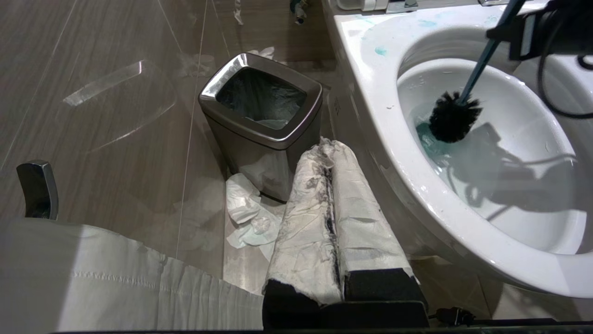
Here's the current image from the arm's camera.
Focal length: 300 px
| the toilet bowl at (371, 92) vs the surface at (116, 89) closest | the surface at (116, 89) |
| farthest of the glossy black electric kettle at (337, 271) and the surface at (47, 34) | glossy black electric kettle not found |
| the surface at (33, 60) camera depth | 0.214m |
